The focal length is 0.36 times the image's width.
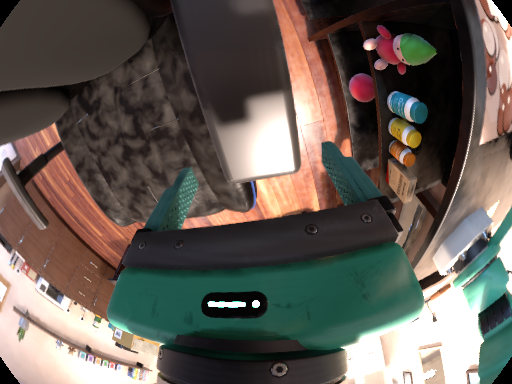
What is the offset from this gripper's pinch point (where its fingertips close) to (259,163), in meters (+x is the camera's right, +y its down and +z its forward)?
(0.004, -0.006, 0.039)

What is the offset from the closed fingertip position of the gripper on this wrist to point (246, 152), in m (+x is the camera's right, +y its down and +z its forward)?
(-0.009, -0.016, 0.031)

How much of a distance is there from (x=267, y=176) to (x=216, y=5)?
0.18 m

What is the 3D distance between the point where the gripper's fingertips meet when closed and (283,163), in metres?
0.05

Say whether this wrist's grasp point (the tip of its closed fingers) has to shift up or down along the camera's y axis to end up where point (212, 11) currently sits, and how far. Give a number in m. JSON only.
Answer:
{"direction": "up", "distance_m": 0.126}

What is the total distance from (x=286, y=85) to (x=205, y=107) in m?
0.08

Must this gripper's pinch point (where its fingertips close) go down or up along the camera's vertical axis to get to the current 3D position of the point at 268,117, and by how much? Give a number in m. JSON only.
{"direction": "up", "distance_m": 0.045}

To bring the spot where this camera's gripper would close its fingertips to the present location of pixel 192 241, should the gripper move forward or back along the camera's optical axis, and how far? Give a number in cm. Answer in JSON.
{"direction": "back", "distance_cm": 8.5}

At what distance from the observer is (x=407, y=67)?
0.26m

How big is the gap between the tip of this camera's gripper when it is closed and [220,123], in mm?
54

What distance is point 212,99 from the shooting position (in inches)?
5.84

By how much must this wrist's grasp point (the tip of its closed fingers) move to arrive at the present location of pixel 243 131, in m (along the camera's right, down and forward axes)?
(-0.012, -0.034, 0.017)

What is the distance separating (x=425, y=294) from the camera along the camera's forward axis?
1.609 ft

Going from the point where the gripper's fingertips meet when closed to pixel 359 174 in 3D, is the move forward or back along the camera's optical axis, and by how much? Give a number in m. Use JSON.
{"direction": "back", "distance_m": 0.056}

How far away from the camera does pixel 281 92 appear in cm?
14.4

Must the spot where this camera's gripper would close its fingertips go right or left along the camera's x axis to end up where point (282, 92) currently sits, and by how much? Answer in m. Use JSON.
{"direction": "right", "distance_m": 0.024}

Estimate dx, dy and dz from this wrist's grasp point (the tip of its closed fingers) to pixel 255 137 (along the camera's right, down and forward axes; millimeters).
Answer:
(0, -29, 21)

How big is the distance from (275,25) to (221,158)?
0.14 m

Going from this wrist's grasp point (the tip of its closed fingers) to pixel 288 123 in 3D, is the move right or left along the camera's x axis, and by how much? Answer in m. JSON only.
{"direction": "right", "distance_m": 0.031}

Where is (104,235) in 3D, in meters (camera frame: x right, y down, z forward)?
(-1.647, 0.473, 1.476)
